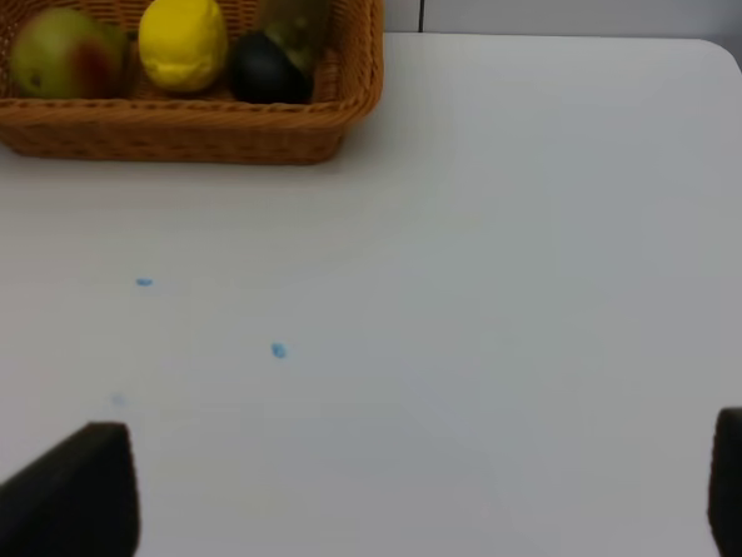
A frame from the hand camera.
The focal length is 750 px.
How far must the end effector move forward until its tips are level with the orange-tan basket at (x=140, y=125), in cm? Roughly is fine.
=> 39 centimeters.
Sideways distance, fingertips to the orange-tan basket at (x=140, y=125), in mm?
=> 170 millimeters to the left.
